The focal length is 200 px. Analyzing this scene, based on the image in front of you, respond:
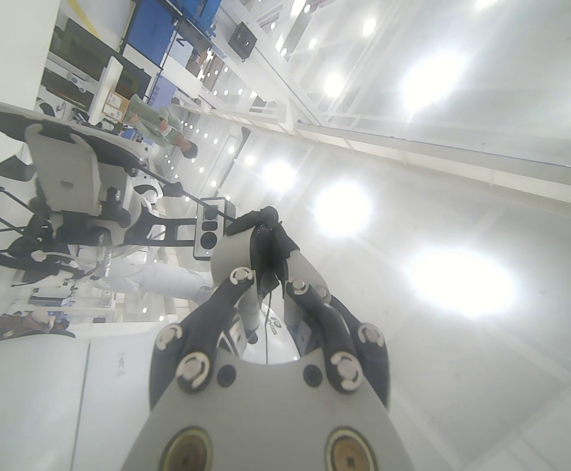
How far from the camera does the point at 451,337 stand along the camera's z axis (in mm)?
1771

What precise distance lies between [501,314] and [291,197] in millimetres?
2811

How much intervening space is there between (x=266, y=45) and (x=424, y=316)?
3829 mm

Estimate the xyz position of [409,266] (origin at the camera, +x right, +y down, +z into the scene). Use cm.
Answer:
(141.2, 33.4, 207.7)

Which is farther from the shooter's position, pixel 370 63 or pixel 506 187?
pixel 370 63

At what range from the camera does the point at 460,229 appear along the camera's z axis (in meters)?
1.910

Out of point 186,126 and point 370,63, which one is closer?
point 370,63

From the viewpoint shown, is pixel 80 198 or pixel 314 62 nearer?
pixel 80 198

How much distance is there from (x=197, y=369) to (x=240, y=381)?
1.4 centimetres

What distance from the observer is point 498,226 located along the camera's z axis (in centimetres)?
175.0

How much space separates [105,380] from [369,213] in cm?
276.0

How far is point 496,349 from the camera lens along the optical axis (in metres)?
1.563

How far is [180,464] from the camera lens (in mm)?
48

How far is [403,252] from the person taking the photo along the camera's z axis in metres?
2.173

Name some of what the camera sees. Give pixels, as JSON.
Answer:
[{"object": "zip tie", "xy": [196, 200]}]

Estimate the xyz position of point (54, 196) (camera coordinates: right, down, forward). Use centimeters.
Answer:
(-15.6, -2.7, 14.0)

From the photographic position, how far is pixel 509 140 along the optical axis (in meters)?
1.699

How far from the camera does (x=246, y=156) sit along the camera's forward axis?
17.031 ft
